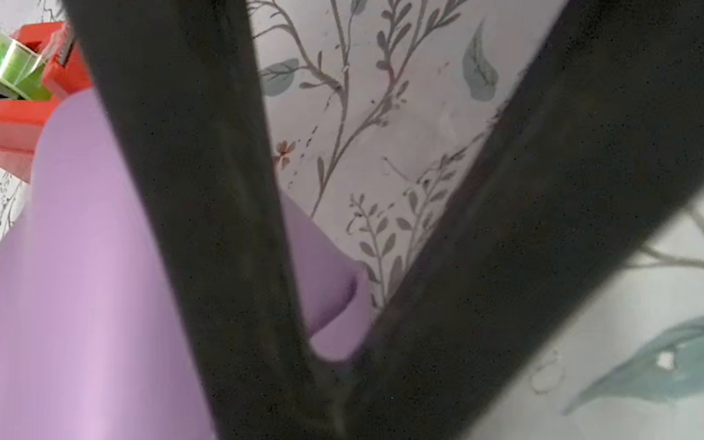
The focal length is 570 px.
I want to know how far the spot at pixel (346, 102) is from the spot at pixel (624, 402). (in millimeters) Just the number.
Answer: 106
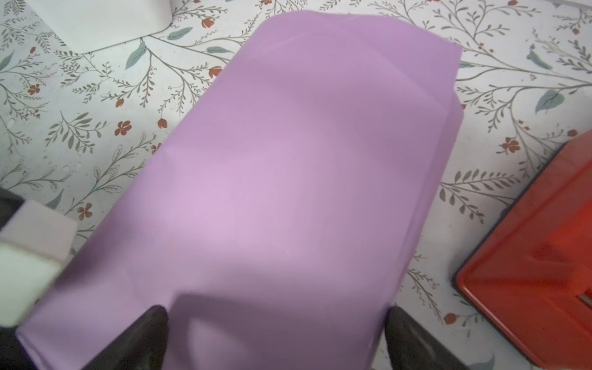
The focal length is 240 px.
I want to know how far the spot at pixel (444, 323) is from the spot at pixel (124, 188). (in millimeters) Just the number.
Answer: 262
